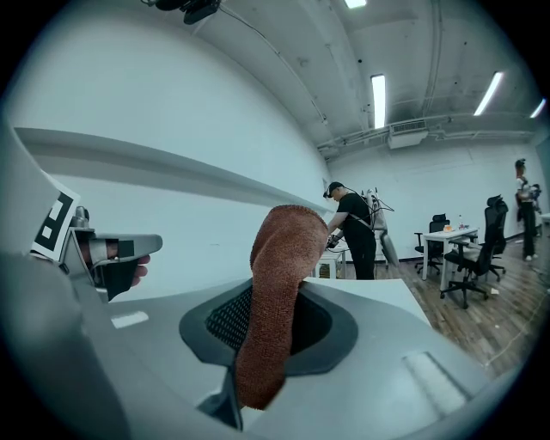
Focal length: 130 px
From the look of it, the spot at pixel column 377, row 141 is 2.51 meters from the camera.
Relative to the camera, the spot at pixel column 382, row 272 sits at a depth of 2.09 meters.
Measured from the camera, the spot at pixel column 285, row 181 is 1.39 meters away.
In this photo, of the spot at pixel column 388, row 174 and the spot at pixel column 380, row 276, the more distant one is the spot at pixel column 388, row 174.
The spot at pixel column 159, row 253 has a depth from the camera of 0.55 meters.
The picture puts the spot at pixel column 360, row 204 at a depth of 1.15 meters.
